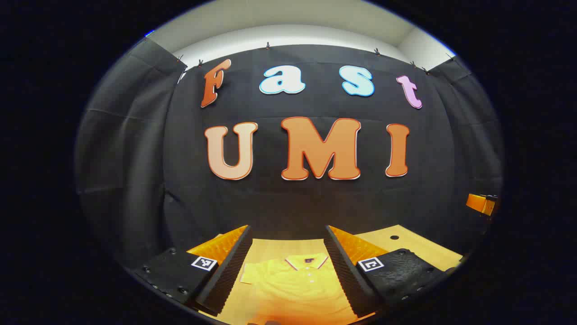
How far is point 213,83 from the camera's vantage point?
2.304 feet

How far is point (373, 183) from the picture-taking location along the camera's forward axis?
58.3cm

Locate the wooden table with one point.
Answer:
(405,241)

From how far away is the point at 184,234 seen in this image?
626mm

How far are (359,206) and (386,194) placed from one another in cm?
15.3

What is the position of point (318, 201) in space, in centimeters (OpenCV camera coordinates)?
(14.0, 18.4, 64.6)

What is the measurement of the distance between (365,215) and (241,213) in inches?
25.51

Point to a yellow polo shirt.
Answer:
(293, 284)

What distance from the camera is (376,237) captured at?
0.583 meters

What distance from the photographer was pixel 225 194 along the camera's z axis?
727 millimetres

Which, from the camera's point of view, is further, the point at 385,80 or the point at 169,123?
the point at 169,123

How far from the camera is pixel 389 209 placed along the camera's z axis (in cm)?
56.7

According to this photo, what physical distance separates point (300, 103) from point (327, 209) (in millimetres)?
589

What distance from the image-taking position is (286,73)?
0.635 meters

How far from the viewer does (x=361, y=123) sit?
0.583 m

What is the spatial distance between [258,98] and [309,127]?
12.88 inches

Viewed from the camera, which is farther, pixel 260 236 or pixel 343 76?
pixel 260 236

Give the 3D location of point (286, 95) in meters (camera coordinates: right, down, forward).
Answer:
(-0.013, -0.401, 0.645)
